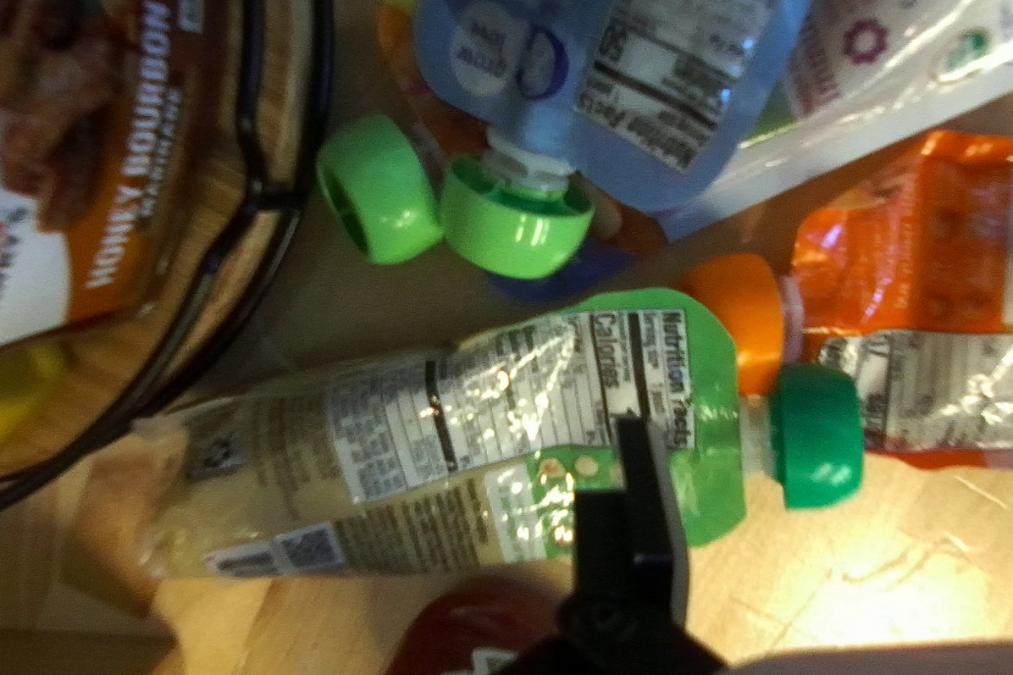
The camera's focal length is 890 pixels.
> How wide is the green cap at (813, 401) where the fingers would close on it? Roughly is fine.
approx. 18 mm
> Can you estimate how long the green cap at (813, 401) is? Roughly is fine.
approx. 30 mm
